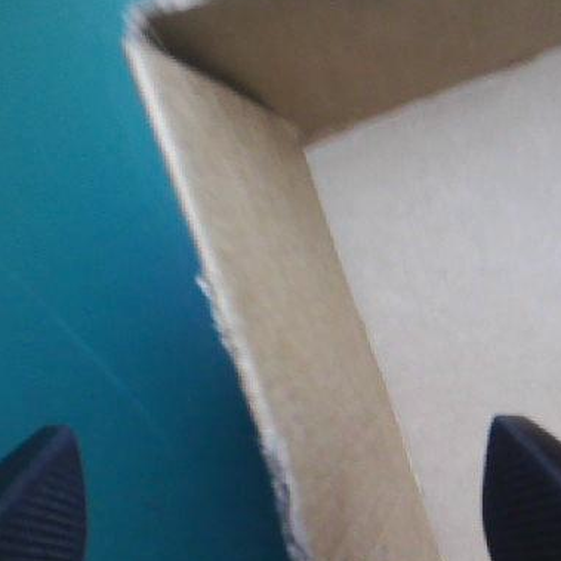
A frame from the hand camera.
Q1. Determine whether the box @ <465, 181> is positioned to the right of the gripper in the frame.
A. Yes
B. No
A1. A

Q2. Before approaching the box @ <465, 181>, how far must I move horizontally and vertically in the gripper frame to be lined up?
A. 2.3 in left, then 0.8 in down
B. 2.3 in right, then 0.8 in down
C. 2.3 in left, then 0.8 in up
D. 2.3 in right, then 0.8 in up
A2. D

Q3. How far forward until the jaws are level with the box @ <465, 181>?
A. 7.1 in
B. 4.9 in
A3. B

